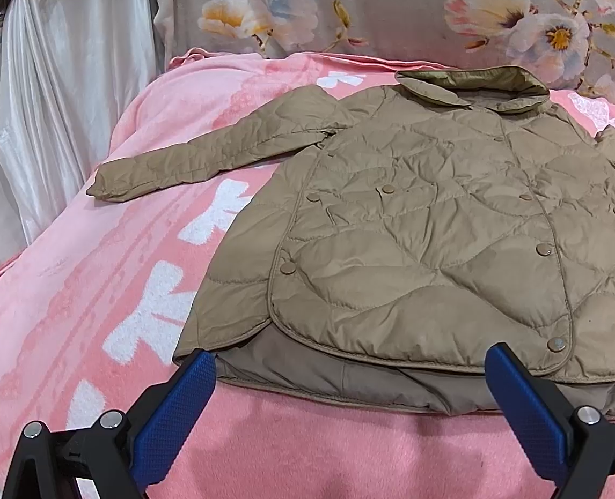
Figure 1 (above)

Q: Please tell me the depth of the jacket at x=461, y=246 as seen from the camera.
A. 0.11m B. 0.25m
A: B
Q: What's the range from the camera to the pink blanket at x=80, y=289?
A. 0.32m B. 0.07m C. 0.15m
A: A
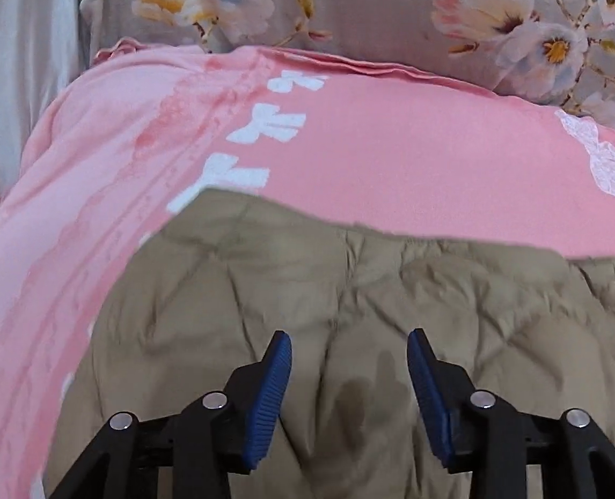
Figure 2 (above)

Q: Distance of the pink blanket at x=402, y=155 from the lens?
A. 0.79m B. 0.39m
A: B
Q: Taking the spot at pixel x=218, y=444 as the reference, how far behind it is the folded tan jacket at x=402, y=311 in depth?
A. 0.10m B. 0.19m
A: A
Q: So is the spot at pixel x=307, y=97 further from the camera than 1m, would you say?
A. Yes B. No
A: B
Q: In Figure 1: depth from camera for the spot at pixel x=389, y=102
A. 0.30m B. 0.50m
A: B
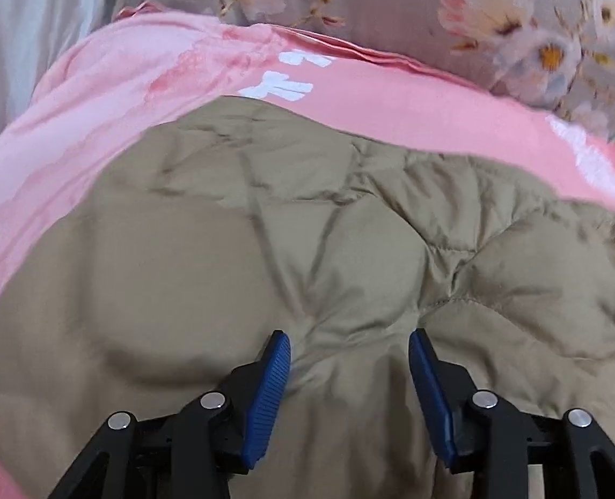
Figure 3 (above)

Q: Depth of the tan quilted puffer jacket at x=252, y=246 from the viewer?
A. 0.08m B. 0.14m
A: B
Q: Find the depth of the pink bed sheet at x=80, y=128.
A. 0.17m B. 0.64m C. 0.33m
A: C
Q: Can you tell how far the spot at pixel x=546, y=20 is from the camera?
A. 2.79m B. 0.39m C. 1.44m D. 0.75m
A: B
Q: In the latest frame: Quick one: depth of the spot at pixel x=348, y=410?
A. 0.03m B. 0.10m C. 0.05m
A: B
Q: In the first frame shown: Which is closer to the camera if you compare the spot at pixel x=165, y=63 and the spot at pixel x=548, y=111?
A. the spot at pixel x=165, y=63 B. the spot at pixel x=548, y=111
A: B
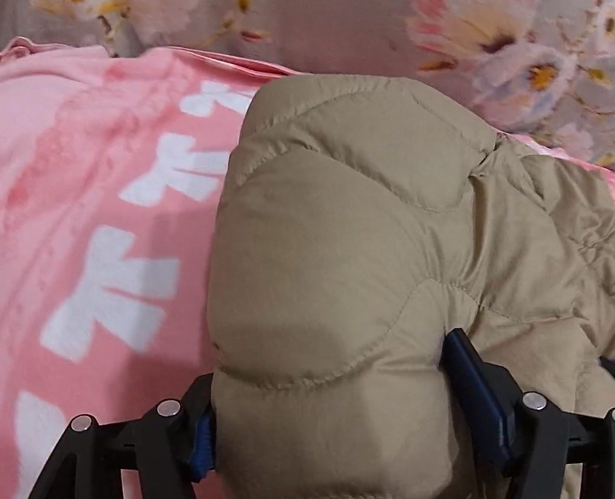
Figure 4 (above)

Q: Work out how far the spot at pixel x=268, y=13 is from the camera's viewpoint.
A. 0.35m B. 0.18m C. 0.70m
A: A
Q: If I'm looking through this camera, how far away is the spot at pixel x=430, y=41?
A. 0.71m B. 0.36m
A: B
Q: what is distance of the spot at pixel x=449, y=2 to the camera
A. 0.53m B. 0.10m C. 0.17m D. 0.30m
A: D
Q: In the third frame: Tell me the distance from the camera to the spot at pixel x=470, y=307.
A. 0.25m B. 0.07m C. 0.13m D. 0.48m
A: C
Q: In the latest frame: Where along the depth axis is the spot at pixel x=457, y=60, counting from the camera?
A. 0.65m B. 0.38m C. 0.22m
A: B
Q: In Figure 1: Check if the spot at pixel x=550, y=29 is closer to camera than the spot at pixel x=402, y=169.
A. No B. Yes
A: A
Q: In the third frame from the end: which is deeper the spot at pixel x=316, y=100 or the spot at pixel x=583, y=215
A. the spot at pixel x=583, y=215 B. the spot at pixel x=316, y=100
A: B
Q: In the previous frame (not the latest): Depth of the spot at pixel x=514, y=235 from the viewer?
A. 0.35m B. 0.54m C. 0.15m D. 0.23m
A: C
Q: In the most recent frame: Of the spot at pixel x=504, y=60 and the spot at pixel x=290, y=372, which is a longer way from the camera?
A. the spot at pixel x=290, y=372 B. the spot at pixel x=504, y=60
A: B
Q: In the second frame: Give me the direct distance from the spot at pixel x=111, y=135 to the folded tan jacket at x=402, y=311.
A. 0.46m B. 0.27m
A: A
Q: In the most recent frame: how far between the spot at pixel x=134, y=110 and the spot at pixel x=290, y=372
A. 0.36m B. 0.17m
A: A
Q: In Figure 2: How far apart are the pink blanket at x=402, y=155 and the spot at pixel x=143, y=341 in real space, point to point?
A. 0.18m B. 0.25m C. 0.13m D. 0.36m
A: D
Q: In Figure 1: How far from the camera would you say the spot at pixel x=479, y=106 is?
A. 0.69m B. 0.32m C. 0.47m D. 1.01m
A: C
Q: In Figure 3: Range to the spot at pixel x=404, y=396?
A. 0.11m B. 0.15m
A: A
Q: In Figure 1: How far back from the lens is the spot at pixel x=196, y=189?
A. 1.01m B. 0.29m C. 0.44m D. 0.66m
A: C
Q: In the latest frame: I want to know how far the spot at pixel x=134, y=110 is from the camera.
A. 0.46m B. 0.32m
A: B
